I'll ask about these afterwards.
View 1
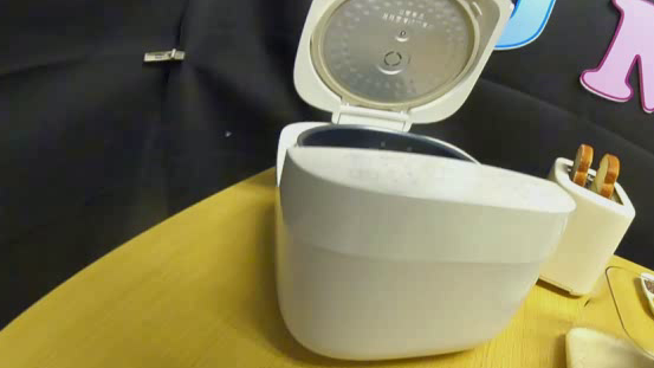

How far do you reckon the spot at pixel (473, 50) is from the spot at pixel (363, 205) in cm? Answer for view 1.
Close to 34.2 cm.

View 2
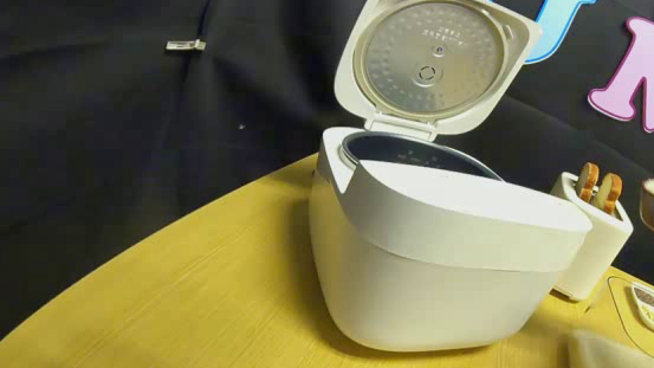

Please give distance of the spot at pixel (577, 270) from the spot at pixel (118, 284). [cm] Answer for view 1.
Close to 55.2 cm.

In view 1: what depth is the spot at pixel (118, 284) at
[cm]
Its depth is about 34.7 cm.

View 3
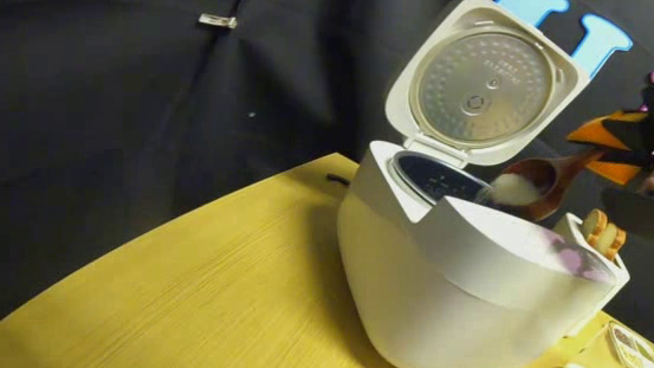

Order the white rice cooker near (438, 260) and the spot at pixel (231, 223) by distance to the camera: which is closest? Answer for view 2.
The white rice cooker near (438, 260) is nearer the lens.

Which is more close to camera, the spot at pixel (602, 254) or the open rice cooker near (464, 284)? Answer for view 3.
The open rice cooker near (464, 284).

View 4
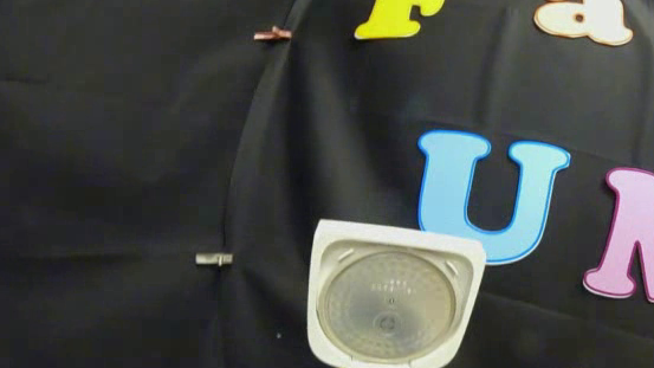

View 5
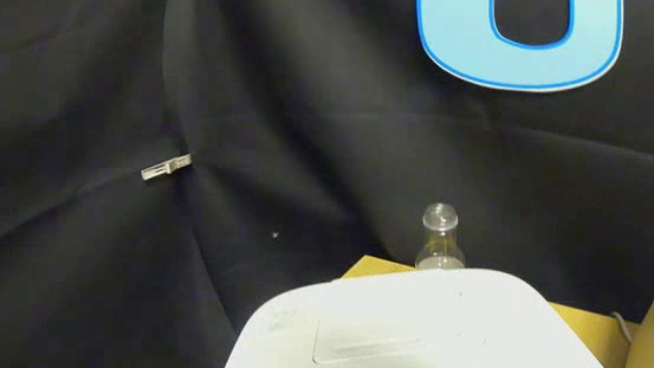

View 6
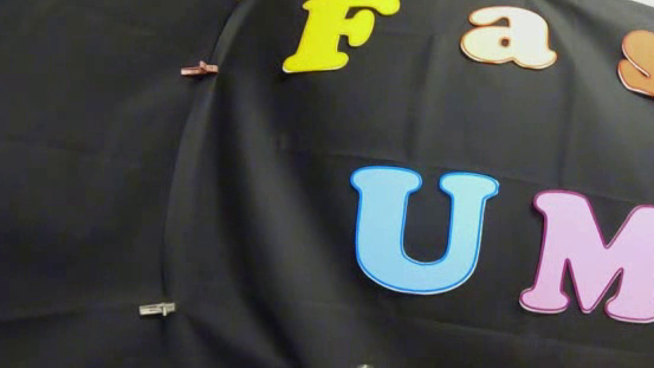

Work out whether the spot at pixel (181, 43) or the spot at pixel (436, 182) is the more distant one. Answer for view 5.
Looks like the spot at pixel (181, 43).

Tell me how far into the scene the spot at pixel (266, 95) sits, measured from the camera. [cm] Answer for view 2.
Around 83.9 cm.

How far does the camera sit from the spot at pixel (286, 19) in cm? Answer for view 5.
About 56.6 cm from the camera.

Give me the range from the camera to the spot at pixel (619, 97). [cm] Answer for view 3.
Roughly 61.3 cm.

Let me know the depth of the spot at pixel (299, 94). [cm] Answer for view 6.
Roughly 94.9 cm from the viewpoint.

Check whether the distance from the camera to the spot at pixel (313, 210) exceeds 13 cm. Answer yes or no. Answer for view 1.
Yes

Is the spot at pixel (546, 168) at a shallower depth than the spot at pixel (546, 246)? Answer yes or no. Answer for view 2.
No

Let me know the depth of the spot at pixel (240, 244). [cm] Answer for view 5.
Maybe 76.4 cm.

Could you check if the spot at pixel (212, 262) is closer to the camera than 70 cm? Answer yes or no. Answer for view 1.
Yes

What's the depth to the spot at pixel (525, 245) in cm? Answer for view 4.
It's about 66.0 cm away.

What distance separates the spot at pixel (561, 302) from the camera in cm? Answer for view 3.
Around 24.4 cm.

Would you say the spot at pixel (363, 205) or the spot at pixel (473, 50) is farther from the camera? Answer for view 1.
The spot at pixel (473, 50) is farther.

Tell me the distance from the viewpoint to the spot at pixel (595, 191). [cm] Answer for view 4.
Close to 60.5 cm.

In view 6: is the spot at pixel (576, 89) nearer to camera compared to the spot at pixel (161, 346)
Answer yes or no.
Yes

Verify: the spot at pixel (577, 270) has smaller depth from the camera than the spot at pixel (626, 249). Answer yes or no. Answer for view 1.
Yes

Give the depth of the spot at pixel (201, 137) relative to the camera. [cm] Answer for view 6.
Maybe 98.7 cm.

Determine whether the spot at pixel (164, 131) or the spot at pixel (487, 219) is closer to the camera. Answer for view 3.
The spot at pixel (487, 219) sits closer.

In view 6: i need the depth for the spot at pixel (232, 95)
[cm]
The camera is 99.0 cm from the spot at pixel (232, 95).

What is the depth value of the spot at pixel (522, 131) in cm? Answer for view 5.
44.7 cm, roughly.

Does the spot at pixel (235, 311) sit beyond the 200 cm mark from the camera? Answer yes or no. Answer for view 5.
No

